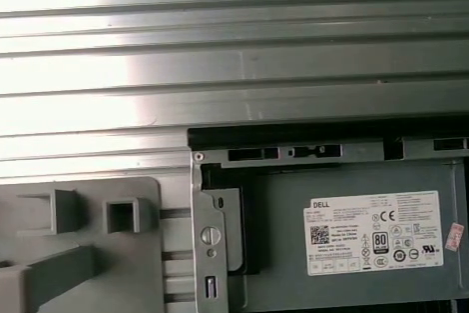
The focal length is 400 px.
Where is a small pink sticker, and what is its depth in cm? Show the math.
Position in the image: (455, 234)
Edges: (450, 250), (459, 224)
Apparent span = √((459 − 450)² + (250 − 224)²) = 28 px
Actual span ≈ 1.5 cm
Distance from the camera = focal length × actual span ÷ apparent span = 400 × 1.5 ÷ 28 = 21.4 cm
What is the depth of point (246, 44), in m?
0.381
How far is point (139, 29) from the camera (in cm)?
37.9
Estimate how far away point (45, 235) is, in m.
0.333
